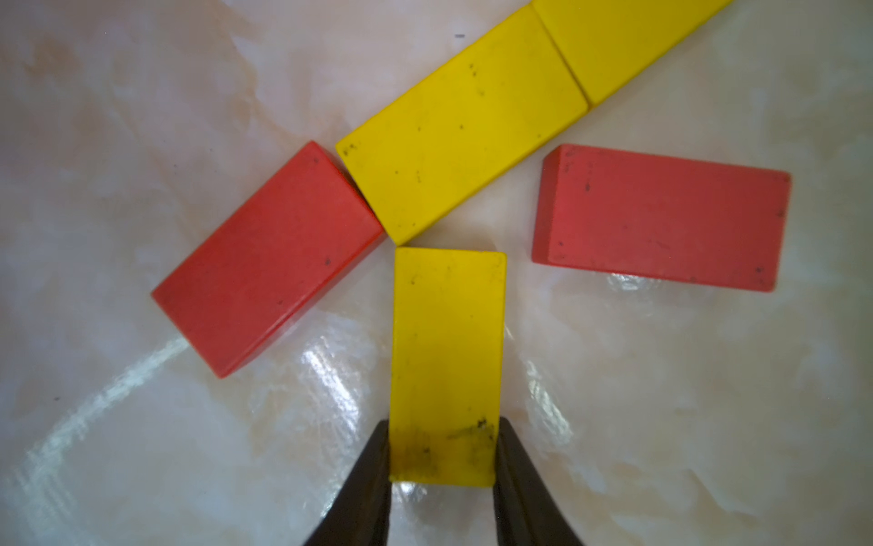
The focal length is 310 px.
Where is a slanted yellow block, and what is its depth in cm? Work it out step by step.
Location: (448, 340)
Edge pixels: (391, 365), (501, 369)
Span in the image = √((501 − 391)² + (369 − 365)²) = 110 px
Real span ≈ 3.0 cm
Distance = focal length × real span / span in the image = 310 × 3.0 / 110 = 8.5 cm
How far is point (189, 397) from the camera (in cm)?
10.0
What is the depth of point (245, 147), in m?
0.094
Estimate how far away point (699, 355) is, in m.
0.099
